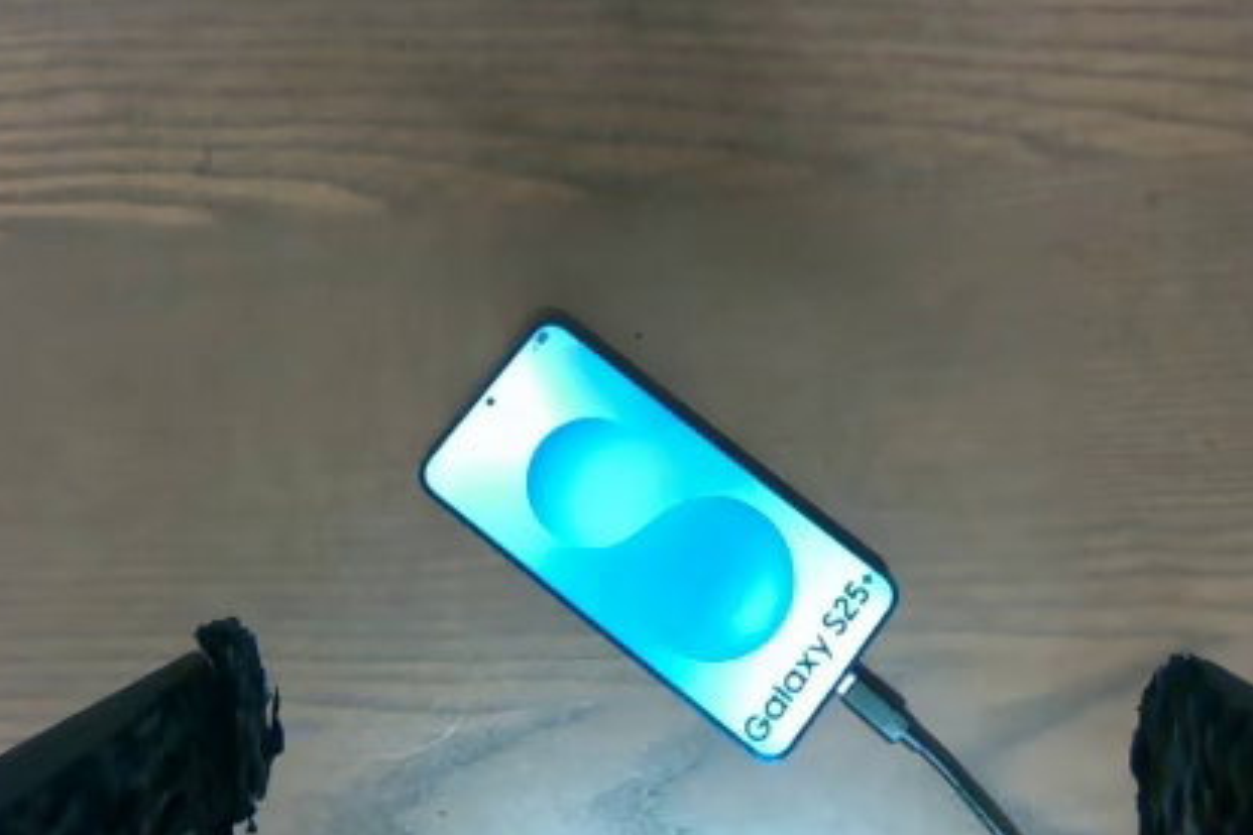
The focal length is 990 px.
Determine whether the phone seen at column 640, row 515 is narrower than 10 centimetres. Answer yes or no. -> yes
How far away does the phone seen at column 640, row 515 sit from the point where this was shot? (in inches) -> 13.1 inches
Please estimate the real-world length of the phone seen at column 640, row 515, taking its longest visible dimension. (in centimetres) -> 15.6 centimetres
